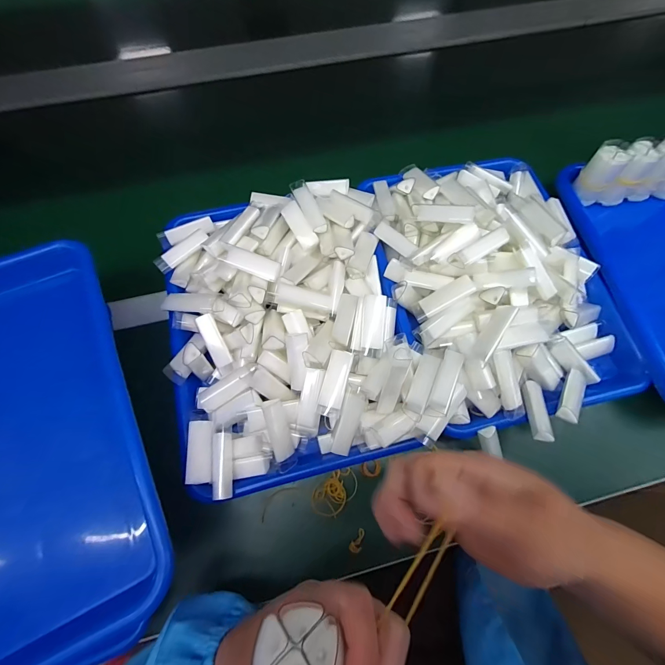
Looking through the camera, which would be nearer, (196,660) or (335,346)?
(196,660)

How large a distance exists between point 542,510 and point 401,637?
9.6 cm

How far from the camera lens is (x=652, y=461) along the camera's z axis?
1.150 feet

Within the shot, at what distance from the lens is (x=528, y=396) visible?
324 mm

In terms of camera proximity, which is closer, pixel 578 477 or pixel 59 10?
pixel 578 477

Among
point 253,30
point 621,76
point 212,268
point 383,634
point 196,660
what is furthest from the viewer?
point 621,76

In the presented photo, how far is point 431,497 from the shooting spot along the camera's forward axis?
0.177 meters

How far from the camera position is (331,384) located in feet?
1.069

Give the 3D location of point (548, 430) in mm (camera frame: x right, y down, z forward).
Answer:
(197, 90, 304)

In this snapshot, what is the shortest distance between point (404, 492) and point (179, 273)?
326 mm

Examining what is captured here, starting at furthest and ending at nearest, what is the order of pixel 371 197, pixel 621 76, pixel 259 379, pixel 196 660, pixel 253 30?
pixel 621 76 → pixel 253 30 → pixel 371 197 → pixel 259 379 → pixel 196 660

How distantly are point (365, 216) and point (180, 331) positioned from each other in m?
0.241

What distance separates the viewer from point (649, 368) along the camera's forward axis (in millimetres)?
346

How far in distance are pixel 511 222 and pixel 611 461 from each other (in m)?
0.283

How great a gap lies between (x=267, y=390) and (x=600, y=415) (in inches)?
14.54

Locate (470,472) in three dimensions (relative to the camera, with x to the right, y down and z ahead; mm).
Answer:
(77, 78, 186)

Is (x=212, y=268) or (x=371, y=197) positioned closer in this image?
(x=212, y=268)

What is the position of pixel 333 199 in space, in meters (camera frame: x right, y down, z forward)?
(0.001, -0.153, 0.384)

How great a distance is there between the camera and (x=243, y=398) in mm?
326

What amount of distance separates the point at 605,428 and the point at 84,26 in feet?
7.659

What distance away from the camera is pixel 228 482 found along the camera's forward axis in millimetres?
296

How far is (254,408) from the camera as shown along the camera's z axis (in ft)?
1.050

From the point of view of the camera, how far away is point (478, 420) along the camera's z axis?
0.330 metres
